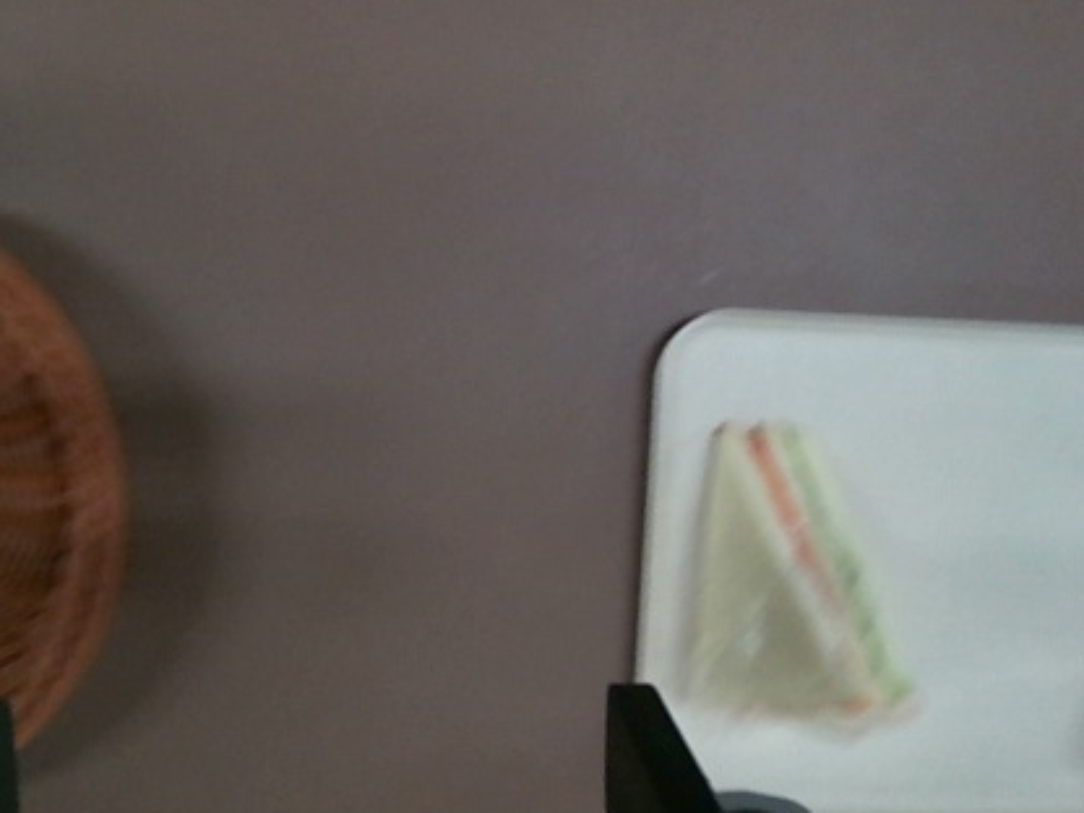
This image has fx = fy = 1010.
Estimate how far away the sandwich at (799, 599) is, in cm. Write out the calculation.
True size ≈ 15.0 cm
Edges: (799, 431), (799, 720)
Size in the image = 720 - 431 = 289 px
Depth = focal length * true size / size in the image = 1010 * 15.0 / 289 = 52.4 cm
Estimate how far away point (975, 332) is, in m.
0.515
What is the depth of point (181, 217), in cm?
49.7
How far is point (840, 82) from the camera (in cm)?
50.8
